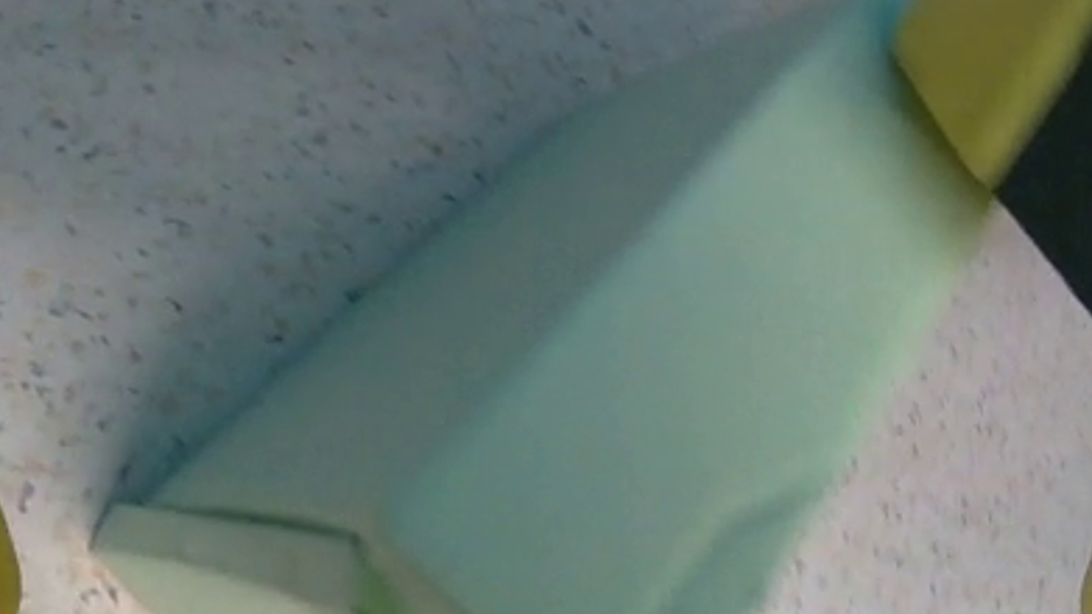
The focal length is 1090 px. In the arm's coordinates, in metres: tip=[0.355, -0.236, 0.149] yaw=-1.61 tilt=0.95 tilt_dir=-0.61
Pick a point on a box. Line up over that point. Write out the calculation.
Box: at (615, 408)
Where the gripper would land: (346, 532)
Offset right in the image ≈ 0.028 m
Offset up in the image ≈ 0.014 m
Image right, in the arm's axes = (cos(yaw), sin(yaw)) = (cos(-1.61), sin(-1.61)) = (-0.039, -0.999)
Image up, in the arm's axes = (-sin(yaw), cos(yaw)) = (0.999, -0.039)
Move = offset right × image right + offset up × image up = 0.028 × (-0.039, -0.999) + 0.014 × (0.999, -0.039) = (0.013, -0.029) m
Goal = tip + move = (0.355, -0.236) + (0.013, -0.029) = (0.368, -0.265) m
Length of the move = √(0.013² + (-0.029)²) = 0.032 m
Lined up before moving (within 0.02 m)? 0.032 ≥ 0.02, so no
